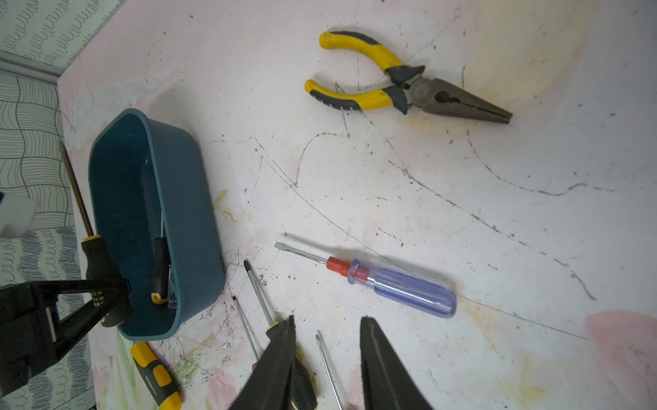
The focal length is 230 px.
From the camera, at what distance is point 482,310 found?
6.65 inches

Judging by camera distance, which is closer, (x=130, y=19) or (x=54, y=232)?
(x=130, y=19)

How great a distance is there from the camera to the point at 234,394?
0.969ft

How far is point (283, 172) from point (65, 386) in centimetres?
70.2

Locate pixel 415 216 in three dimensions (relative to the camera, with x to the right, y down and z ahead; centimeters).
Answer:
(7.4, 1.2, 18.8)

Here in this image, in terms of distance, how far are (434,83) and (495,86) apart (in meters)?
0.041

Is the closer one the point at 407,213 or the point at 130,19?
the point at 407,213

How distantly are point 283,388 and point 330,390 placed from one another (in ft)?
0.667

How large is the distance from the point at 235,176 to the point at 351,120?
0.508 ft

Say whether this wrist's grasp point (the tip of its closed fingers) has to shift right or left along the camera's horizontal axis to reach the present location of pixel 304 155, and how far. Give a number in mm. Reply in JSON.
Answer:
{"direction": "left", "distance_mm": 22}

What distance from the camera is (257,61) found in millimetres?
257

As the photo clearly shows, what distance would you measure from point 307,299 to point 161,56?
38.2 centimetres

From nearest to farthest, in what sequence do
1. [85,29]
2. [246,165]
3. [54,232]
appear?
1. [246,165]
2. [85,29]
3. [54,232]

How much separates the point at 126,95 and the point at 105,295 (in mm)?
319

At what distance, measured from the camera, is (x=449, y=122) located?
0.572ft

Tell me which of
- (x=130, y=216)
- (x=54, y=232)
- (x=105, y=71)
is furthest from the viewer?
(x=54, y=232)

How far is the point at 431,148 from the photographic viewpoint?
180 mm

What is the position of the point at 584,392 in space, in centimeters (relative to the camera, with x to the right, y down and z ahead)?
(16.5, 11.4, 14.6)

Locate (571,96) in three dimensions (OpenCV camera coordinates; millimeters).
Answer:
(154, -60, 143)

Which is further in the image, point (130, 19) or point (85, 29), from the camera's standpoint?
point (85, 29)

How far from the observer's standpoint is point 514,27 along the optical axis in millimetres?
154

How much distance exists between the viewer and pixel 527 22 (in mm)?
151

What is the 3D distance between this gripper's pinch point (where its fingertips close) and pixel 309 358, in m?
0.179

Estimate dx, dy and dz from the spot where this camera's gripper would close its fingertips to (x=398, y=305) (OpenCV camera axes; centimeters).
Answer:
(6.2, 3.3, 10.1)

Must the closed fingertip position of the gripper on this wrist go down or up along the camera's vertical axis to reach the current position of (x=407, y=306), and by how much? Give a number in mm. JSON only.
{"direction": "down", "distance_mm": 32}

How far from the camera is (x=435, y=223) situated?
18.1 cm

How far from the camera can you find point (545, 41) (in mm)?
148
